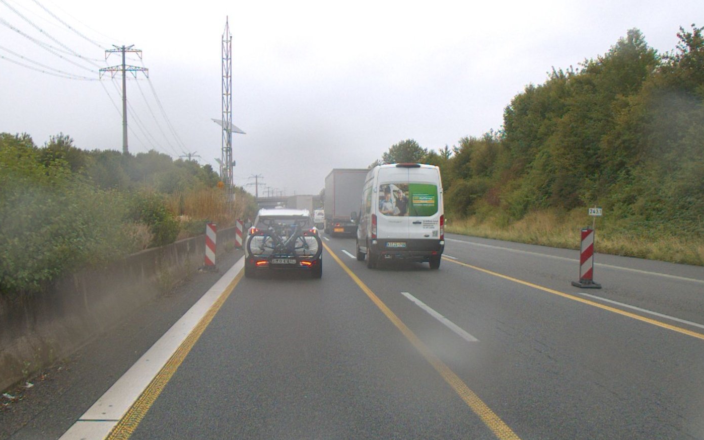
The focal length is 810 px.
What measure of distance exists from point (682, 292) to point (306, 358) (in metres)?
10.4

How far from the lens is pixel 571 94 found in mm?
66107

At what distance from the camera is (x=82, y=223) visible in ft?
29.4

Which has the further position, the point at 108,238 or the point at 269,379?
the point at 108,238

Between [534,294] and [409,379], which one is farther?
[534,294]

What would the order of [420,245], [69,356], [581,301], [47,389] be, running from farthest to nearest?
[420,245]
[581,301]
[69,356]
[47,389]

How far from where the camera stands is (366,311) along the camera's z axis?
12812 millimetres

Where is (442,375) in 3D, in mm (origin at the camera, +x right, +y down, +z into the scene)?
(850, 1405, 7764)

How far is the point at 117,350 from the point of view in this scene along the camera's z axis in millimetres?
8831

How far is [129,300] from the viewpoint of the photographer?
1180cm

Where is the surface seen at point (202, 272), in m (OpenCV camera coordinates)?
(-3.73, 1.25, 20.06)

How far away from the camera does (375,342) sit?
32.0 ft

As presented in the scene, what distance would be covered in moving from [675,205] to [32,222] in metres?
32.9

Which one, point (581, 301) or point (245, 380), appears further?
point (581, 301)

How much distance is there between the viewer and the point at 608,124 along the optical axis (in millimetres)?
51791

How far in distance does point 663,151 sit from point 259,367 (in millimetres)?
41152

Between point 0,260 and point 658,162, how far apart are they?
38.9m

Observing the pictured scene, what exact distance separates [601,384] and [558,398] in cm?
89

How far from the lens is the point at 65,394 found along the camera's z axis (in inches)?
262

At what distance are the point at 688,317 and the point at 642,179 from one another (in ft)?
94.5

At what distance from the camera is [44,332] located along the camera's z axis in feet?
25.9

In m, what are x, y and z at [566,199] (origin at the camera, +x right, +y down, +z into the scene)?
(14.50, -1.35, 55.89)

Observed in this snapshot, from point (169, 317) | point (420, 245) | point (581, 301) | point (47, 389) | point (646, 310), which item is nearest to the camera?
point (47, 389)
